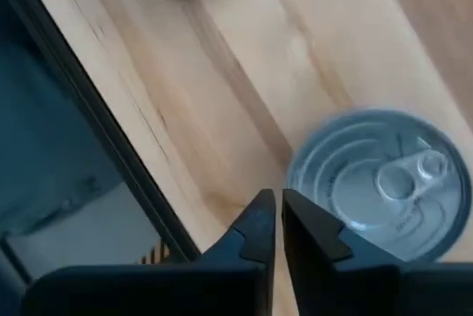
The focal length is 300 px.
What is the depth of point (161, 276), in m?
0.04
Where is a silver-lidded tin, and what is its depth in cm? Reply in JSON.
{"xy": [378, 168], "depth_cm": 14.7}
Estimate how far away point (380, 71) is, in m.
0.16
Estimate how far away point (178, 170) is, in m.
0.21
